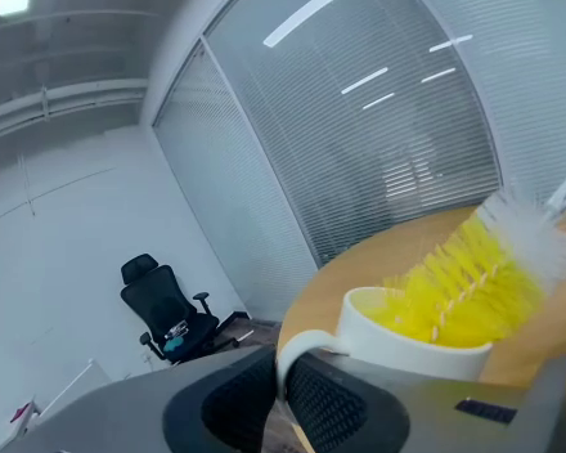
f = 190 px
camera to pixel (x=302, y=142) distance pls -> Close to 1031 mm.
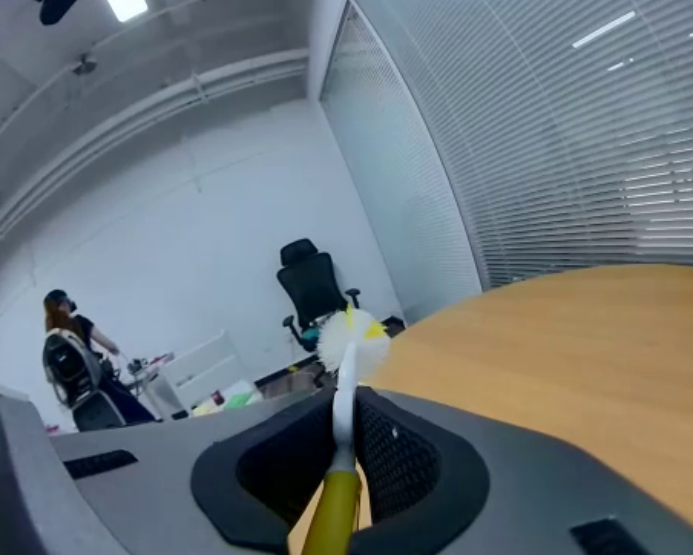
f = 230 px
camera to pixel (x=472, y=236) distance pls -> Close to 1015 mm.
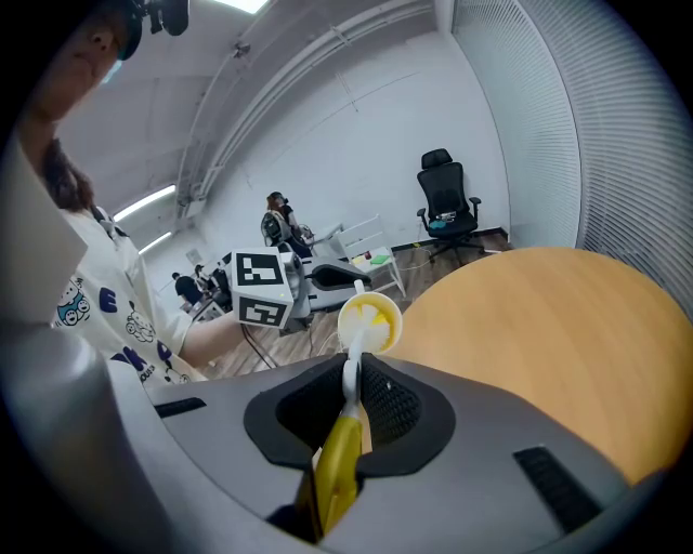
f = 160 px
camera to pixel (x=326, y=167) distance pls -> Close to 2069 mm.
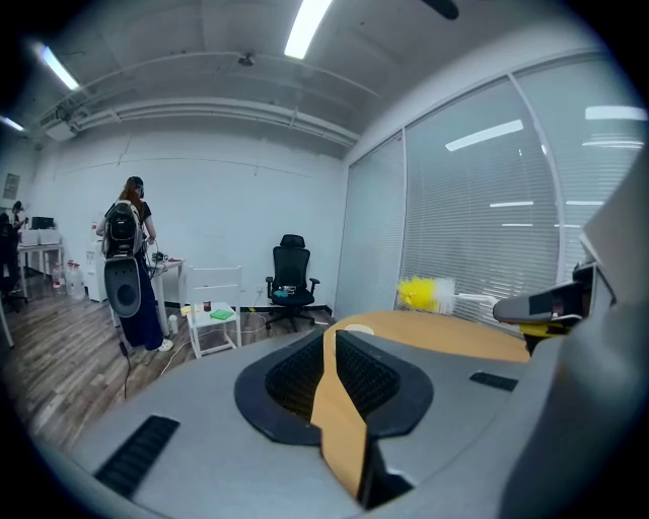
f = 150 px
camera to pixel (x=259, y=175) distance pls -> Close to 1939 mm.
